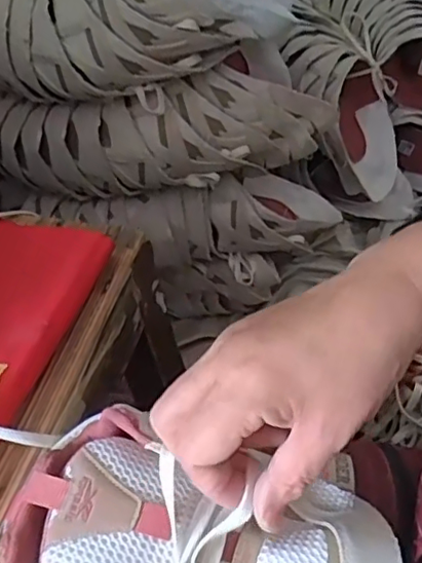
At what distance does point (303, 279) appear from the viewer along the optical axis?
36.36 inches

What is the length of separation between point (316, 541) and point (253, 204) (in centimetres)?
53.6

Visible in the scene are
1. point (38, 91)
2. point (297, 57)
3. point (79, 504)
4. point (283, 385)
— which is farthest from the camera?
point (297, 57)

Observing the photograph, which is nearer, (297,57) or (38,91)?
(38,91)

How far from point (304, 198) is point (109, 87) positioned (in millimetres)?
383

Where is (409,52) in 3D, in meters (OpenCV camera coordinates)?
(0.318, -0.366, 0.949)

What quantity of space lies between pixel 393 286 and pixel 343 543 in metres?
0.139

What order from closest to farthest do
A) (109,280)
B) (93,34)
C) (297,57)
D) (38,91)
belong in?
(109,280) < (93,34) < (38,91) < (297,57)

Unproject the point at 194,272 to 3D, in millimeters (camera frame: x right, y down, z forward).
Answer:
(-22, -12, 882)

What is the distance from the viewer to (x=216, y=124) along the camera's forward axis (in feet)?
2.301

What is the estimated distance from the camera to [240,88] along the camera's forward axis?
0.701 meters

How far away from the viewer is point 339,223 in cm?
94.7

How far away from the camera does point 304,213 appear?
904 mm

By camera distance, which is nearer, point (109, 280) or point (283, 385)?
point (283, 385)

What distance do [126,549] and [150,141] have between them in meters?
0.479

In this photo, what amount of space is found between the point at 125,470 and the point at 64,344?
0.116m

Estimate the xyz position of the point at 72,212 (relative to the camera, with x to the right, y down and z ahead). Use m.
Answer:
(-0.173, -0.087, 0.786)

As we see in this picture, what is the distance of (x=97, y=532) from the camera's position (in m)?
0.310

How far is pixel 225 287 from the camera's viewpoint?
881 mm

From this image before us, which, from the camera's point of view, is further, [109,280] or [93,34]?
[93,34]

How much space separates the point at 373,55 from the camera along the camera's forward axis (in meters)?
0.970

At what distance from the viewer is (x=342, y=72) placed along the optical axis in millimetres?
907

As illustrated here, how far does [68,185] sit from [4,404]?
420 millimetres
